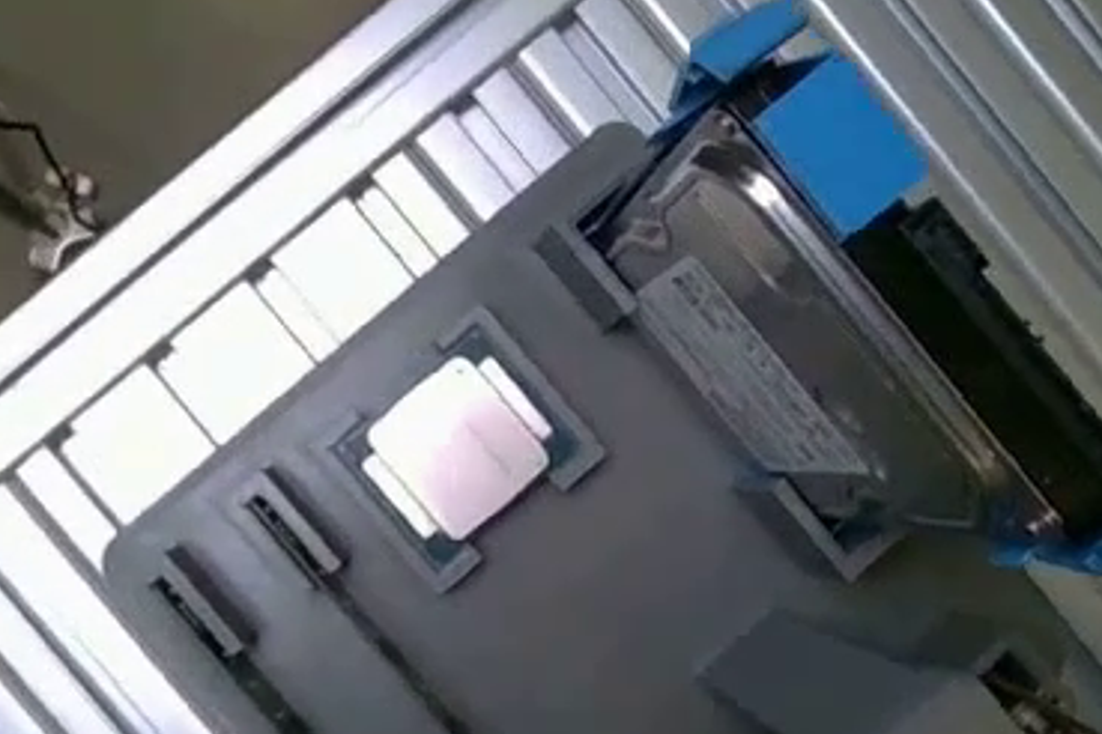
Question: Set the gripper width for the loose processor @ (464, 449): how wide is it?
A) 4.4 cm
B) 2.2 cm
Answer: A

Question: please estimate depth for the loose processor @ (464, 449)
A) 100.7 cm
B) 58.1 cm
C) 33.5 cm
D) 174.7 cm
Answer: C

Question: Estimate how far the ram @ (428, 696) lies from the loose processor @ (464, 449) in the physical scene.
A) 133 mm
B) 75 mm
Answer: B

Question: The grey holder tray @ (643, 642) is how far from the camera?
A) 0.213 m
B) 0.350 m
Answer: B

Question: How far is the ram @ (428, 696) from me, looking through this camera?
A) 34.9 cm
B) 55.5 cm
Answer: A

